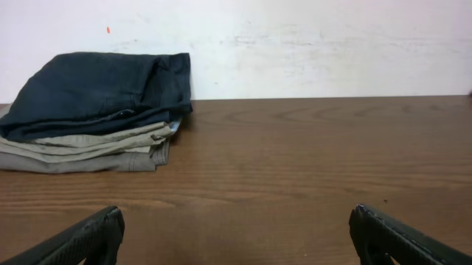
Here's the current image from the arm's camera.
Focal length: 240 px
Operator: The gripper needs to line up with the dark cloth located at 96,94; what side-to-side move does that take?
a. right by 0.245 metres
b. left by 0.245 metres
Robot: b.
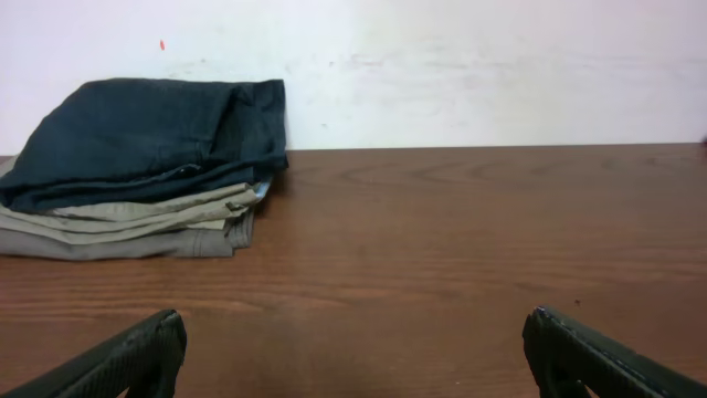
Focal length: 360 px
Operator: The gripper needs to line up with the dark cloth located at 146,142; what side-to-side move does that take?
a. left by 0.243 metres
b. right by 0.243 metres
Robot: a.
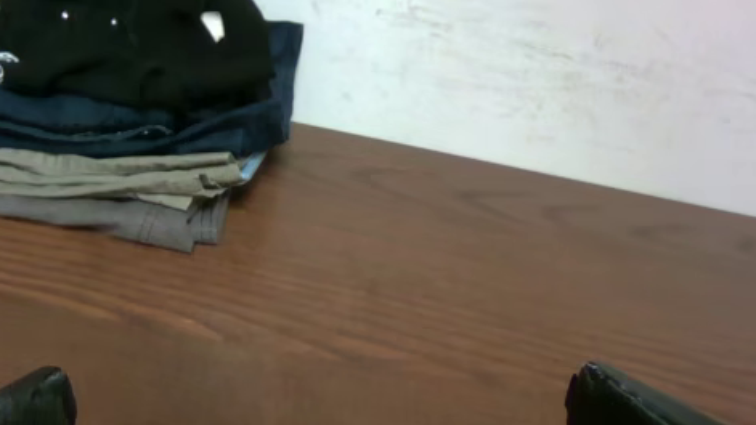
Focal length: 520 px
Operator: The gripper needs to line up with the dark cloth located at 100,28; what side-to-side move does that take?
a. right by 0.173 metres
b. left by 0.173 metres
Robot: b.
